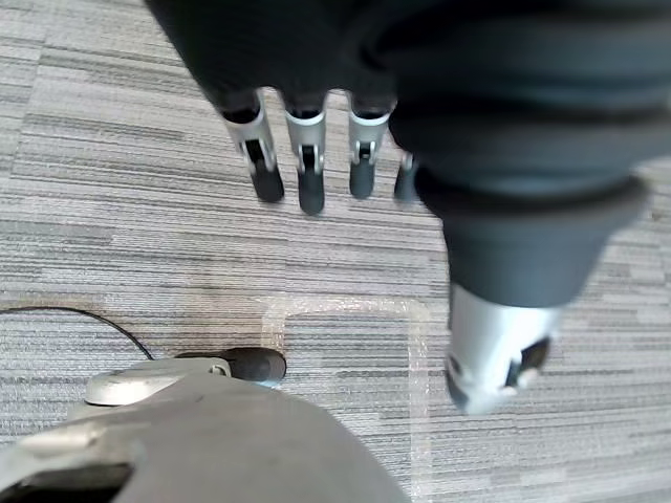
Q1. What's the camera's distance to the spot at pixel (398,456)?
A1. roughly 23.1 inches

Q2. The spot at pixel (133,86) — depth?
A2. roughly 22.8 inches

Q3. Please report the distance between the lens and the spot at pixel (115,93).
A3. roughly 22.4 inches

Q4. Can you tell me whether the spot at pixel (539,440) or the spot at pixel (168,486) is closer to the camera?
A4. the spot at pixel (168,486)

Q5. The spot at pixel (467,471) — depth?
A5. roughly 24.1 inches

